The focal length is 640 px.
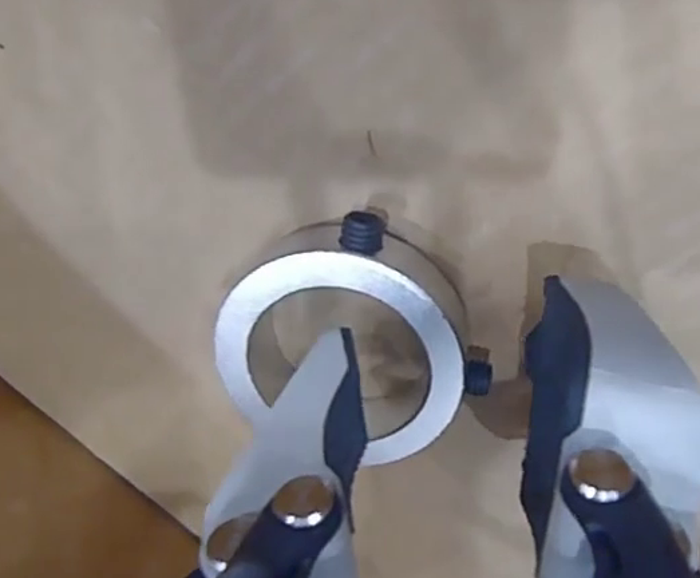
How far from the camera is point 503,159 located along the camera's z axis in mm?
113

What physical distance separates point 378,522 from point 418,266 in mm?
75

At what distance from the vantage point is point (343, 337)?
0.397 feet

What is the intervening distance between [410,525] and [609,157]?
0.101 meters

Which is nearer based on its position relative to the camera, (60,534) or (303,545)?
(303,545)

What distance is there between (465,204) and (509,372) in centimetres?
3.8

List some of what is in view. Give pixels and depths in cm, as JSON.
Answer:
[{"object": "metal collar", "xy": [340, 274], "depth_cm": 11.4}]

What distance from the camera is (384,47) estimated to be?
109 millimetres

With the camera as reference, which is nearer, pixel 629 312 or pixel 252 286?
pixel 629 312

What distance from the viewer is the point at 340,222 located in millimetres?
125

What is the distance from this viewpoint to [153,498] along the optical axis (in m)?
0.170

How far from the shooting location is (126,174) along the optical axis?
5.16 inches

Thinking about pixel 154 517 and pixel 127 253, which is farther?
pixel 154 517

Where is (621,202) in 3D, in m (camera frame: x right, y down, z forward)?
(0.048, -0.016, 0.111)

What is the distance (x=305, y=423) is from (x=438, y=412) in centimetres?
3.1

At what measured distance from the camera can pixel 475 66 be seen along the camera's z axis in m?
0.107

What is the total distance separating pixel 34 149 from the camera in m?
0.133

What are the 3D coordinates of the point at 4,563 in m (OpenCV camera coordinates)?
(-0.072, 0.057, 0.139)
